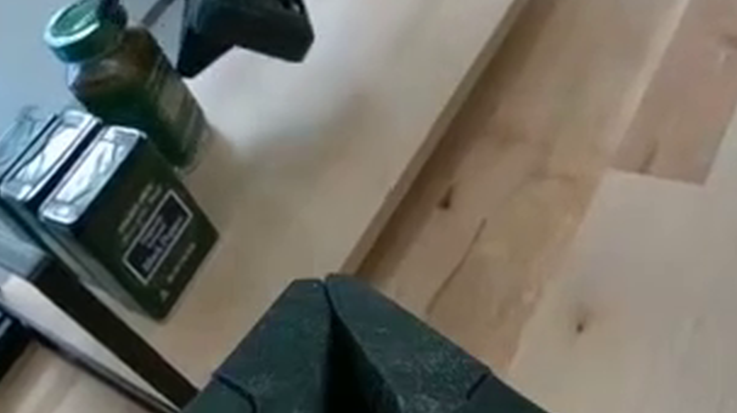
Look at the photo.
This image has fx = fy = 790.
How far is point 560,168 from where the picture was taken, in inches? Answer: Looks like 17.0 inches.
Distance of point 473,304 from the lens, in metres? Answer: 0.397 metres.
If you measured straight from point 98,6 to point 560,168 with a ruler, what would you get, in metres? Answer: Somewhere around 0.255 metres.
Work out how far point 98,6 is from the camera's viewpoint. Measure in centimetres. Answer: Approximately 38.8 centimetres.
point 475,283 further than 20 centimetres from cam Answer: yes
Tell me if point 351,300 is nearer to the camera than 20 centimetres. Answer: yes
